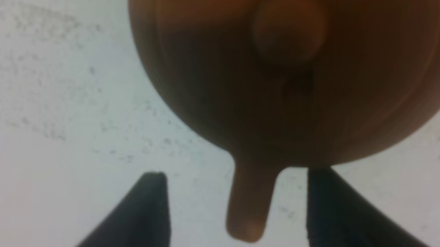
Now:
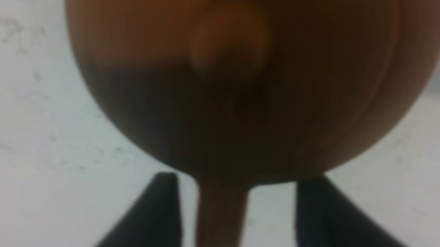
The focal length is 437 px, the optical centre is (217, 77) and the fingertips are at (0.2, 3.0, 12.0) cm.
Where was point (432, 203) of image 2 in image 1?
out of view
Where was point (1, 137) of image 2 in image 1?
[55, 126]
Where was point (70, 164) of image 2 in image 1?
[119, 154]
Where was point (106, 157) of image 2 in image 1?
[154, 148]
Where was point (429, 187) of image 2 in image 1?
out of view
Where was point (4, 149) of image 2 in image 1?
[58, 138]
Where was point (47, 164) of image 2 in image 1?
[97, 153]
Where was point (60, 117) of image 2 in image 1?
[112, 109]
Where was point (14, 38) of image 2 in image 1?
[72, 34]
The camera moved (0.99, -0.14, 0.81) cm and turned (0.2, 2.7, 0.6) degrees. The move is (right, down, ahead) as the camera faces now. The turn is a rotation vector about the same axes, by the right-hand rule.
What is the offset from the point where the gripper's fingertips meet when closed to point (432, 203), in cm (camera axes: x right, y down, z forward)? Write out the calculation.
Same point in image 1: out of view, so can't triangulate
Estimated depth ≈ 17.2 cm
Right of the camera = (x - centre x) × depth / focal length = (432 - 217) × 17.2 / 437 = 8.5 cm
Down from the camera = (y - centre y) × depth / focal length = (203 - 77) × 17.2 / 437 = 5.0 cm
From the fingertips = (right, down, depth) - fingertips = (8.5, 5.0, 17.2) - (0.2, 3.0, 12.0) = (8.3, 2.0, 5.2) cm
Between the fingers? no
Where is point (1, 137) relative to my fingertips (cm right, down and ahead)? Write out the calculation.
Same point in image 1: (55, 126)
Lens distortion: small
Without the rotation = (55, 126) rotated by (-0.2, -2.7, -0.6) degrees = (32, 130)
Shift in x = 32 - 1 = 31 px
Pixels from centre = 32 - 217 = -185 px
Depth = (focal length × move right - pixels from centre × move ahead) / shift = (437 × 0.99 - (-185) × 0.81) / 31 = (432.63 - (-149.85)) / 31 = 582.48 / 31 = 18.8 cm
Right of the camera = (x - centre x) × depth / focal length = (1 - 217) × 18.8 / 437 = -9.3 cm
Down from the camera = (y - centre y) × depth / focal length = (137 - 77) × 18.8 / 437 = 2.6 cm
From the fingertips = (right, down, depth) - fingertips = (-9.3, 2.6, 18.8) - (0.2, 3.0, 12.0) = (-9.5, -0.4, 6.8) cm
Between the fingers? no
